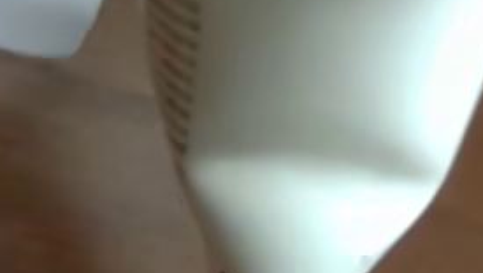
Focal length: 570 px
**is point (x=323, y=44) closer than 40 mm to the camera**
no

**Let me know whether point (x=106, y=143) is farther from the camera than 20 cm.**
yes

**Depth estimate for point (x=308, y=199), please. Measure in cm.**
About 7.2 cm.

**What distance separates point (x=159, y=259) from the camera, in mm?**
That's 256 mm.

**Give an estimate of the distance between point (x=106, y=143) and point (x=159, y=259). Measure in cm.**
Looks like 5.4 cm.

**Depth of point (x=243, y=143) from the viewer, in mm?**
Point (x=243, y=143) sits about 71 mm away.

